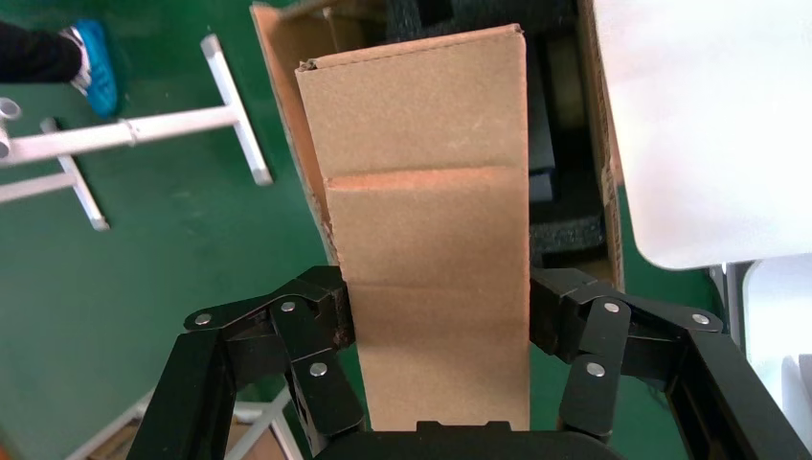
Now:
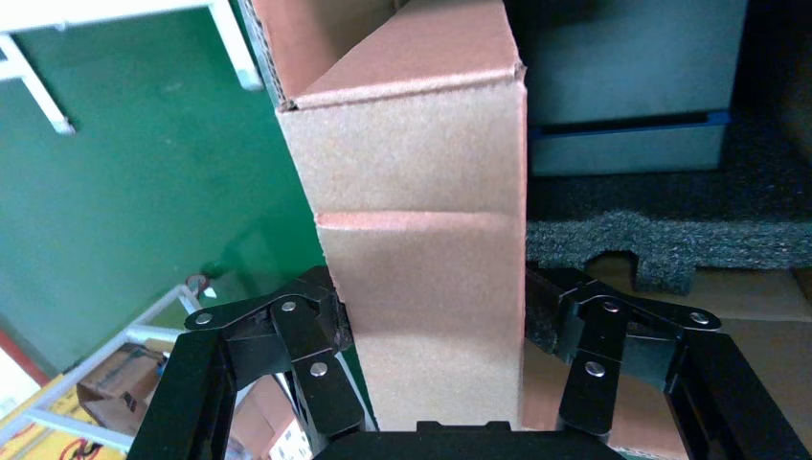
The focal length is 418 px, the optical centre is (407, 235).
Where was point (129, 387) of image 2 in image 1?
hidden
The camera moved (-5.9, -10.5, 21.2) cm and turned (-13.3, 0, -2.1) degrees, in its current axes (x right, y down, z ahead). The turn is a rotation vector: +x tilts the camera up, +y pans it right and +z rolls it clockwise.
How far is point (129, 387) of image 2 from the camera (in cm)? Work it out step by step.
Same point in image 1: hidden, so can't triangulate
Estimated depth ~ 141.6 cm
